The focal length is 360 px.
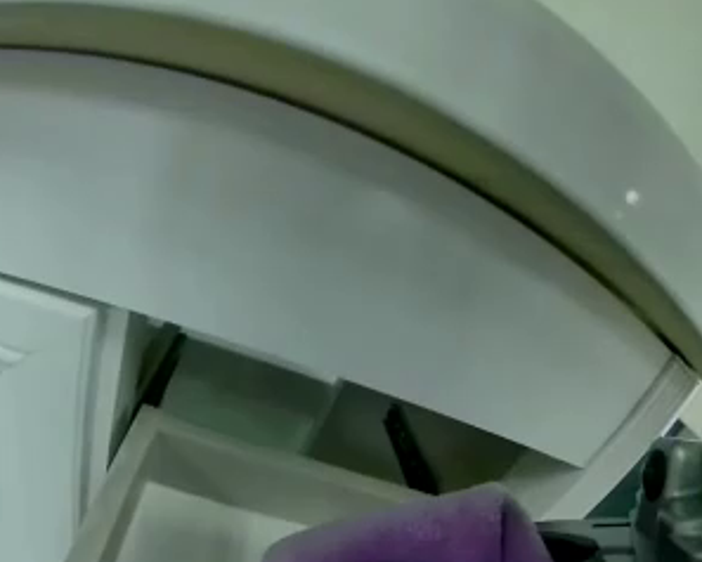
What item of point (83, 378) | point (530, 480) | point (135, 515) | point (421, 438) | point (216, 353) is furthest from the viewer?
point (216, 353)

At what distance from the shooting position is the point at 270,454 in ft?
0.612

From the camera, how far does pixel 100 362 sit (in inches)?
5.18

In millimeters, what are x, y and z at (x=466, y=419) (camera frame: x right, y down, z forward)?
(59, 64, 169)

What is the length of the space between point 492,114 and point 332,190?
55 mm

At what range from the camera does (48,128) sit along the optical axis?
0.101 m

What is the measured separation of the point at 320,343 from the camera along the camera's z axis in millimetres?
144

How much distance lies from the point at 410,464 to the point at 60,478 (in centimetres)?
32.7

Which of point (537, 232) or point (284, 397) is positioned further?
point (284, 397)

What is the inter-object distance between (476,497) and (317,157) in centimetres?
13.5

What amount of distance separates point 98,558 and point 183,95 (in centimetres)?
17.7

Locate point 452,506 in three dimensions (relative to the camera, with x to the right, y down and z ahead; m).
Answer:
(0.043, 0.081, 0.119)

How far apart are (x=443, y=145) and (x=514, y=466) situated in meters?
0.237

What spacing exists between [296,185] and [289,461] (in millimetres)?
152

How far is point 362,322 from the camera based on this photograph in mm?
144

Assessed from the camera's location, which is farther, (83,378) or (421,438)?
(421,438)

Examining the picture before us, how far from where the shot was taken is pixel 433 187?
13.4 cm

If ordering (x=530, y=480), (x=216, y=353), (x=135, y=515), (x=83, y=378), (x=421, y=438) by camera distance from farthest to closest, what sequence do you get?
(x=216, y=353) > (x=421, y=438) > (x=530, y=480) > (x=135, y=515) > (x=83, y=378)

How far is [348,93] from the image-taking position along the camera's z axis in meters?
0.102

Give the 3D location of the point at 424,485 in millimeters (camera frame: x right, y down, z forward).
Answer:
(81, 192, 316)

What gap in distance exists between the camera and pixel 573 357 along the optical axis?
0.168 meters

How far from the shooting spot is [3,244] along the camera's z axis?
0.345 ft

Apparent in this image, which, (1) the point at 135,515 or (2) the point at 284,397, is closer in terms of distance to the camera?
(1) the point at 135,515
